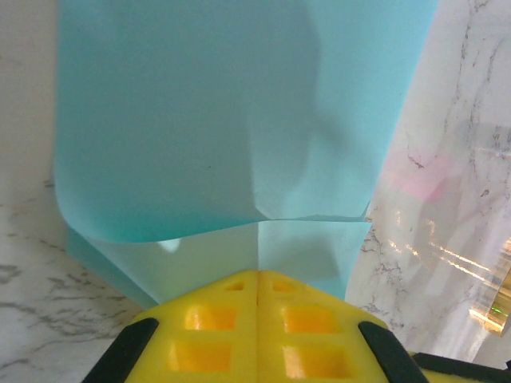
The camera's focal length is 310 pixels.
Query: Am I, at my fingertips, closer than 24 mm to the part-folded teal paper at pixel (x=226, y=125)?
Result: No
